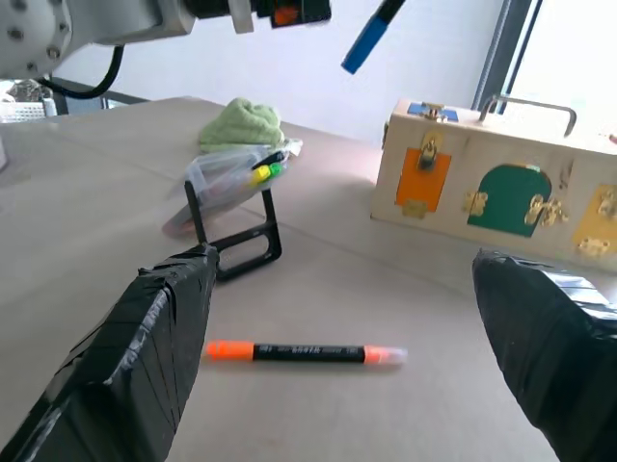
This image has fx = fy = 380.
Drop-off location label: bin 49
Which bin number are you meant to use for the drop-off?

The drop-off is bin 49.

how far away is the surface at [503, 117] from the camera in this shot
(in centimeters) Reply in plain English.

The estimated depth of the surface at [503, 117] from the camera is 43.2 cm.

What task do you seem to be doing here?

I seem to be getting ready to pick up a marker from the table.

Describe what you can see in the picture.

An orange and black marker lies on a grey table between two black gripper fingers, with a clear container of pens on a black stand, a green cloth and a box with latches behind it, and part of a robot arm above.

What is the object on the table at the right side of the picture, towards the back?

It is a light wooden box with small coloured doors, metal latches and a handle on top.

